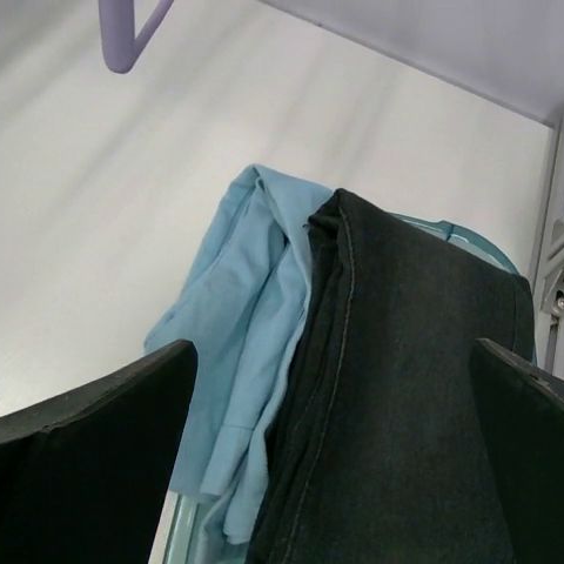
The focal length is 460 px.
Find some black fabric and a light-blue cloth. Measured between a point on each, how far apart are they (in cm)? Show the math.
Black fabric: at (381, 476), depth ≈ 28.5 cm
Light-blue cloth: at (242, 304), depth ≈ 32.1 cm
Gap in the image plane ≈ 14.1 cm
Depth gap = 32.1 - 28.5 = 3.6 cm
Total distance = √(gap in the image plane² + depth gap²) = √(14.1² + 3.6²) = 14.6 cm
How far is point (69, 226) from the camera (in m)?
0.448
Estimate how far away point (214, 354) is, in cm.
30.7
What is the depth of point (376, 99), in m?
0.613
